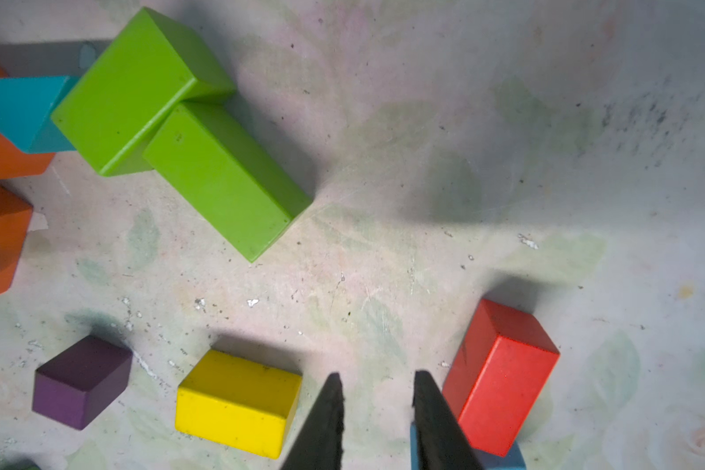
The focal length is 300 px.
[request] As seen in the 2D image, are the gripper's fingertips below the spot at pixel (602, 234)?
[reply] yes
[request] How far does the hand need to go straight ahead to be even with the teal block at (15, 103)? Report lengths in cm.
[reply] 6.2 centimetres
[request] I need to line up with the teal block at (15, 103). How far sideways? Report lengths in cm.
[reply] left: 14.5 centimetres
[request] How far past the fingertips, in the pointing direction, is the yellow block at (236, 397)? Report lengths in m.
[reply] 0.036 metres
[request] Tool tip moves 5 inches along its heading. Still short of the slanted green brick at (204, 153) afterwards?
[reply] no
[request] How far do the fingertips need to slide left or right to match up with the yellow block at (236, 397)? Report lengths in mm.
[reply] left: 71 millimetres
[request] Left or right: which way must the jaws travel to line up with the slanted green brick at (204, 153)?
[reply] left
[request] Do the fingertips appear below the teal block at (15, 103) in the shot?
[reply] yes
